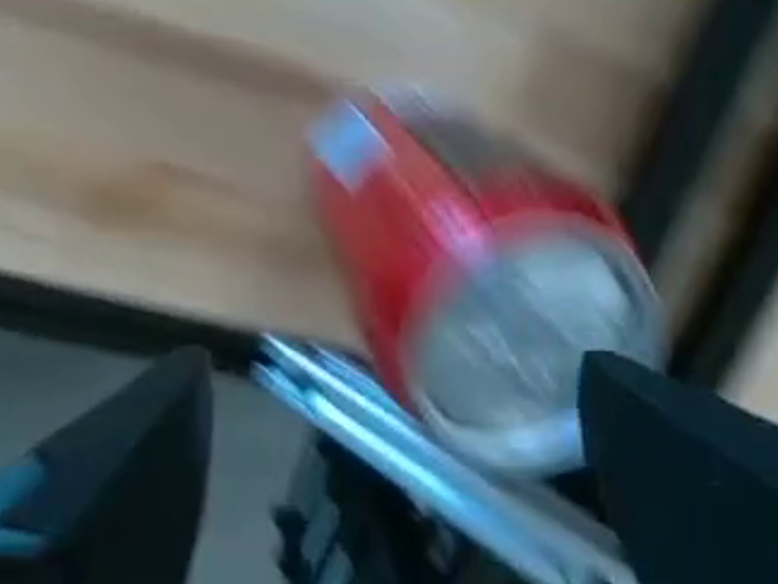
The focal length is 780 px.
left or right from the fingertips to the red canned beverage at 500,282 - Right.
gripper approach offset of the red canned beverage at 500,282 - 5 centimeters.
